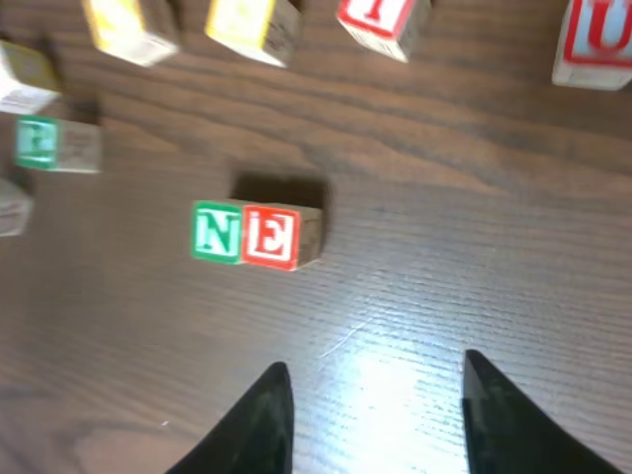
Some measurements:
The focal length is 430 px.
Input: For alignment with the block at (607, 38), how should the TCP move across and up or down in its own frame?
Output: right by 3.6 inches, up by 2.8 inches
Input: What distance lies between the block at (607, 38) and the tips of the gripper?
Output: roughly 6.3 inches
